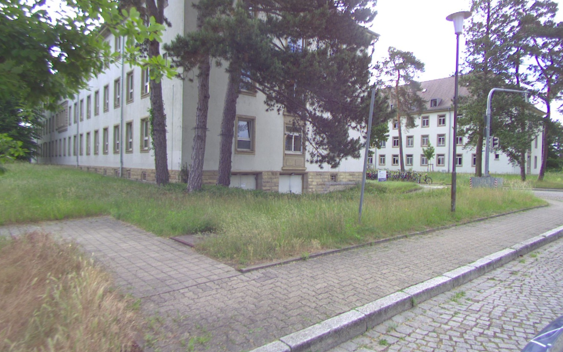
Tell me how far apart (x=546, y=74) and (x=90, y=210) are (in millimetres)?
48717

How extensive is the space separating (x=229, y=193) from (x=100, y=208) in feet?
13.4

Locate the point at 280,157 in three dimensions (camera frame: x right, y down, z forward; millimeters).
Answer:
(-109, -1191, 22846)

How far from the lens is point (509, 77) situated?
33995 millimetres

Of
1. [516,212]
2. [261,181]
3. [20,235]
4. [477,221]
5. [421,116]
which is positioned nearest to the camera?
[20,235]

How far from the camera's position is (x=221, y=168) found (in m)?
15.5

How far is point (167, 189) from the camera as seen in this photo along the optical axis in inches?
507

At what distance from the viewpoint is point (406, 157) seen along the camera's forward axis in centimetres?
6968

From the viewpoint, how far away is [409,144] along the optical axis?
227 feet

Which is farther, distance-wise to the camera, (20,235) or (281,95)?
(281,95)

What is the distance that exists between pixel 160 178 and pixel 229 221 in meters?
8.77

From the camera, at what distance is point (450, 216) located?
929cm

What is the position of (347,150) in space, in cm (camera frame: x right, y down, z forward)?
(284, -107, 1523)

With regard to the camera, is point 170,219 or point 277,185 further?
point 277,185

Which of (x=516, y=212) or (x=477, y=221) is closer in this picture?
(x=477, y=221)

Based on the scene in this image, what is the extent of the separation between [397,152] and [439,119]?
993 centimetres

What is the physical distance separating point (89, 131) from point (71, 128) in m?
8.20

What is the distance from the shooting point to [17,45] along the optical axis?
9.89 ft

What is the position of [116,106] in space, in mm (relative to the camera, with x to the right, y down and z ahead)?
(-12718, -5171, 26020)

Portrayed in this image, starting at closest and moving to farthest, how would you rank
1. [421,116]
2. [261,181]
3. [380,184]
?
1. [261,181]
2. [380,184]
3. [421,116]

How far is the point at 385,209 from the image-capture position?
30.6 ft

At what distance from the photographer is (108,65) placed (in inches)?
132

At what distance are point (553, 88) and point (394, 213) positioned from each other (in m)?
41.6
